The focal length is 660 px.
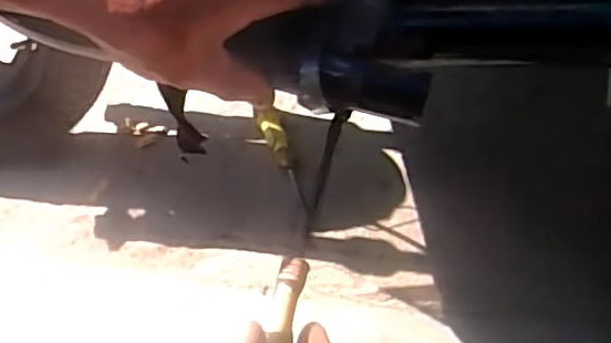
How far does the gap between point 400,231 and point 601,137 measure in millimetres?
256

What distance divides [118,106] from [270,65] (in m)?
0.614

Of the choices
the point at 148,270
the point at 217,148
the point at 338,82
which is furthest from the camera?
the point at 217,148

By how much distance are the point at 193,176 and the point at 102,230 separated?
127 mm

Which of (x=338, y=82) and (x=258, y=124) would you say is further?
(x=258, y=124)

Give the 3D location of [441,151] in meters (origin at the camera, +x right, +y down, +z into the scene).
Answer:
(0.170, -0.026, 0.830)

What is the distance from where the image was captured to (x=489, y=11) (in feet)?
1.256

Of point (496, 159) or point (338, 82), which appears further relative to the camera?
point (496, 159)

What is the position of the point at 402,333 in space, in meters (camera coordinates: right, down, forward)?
(0.093, 0.156, 0.640)

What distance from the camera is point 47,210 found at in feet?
2.721

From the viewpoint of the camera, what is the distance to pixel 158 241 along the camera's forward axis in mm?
776

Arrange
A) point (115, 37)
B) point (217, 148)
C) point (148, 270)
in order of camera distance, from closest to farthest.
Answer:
point (115, 37) < point (148, 270) < point (217, 148)

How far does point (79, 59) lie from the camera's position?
0.804 meters

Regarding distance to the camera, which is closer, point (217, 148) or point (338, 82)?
point (338, 82)

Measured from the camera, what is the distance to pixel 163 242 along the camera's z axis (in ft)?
2.544

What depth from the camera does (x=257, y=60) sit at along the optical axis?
0.373m

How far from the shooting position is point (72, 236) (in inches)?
31.46

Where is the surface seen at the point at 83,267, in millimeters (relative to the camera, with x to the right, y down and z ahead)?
(-260, 112, 775)

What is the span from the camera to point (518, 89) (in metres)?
0.814

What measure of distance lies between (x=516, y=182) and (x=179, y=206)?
1.329 ft

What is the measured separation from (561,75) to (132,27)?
0.614 metres

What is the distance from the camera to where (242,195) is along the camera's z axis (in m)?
0.799

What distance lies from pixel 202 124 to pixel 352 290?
32.7cm
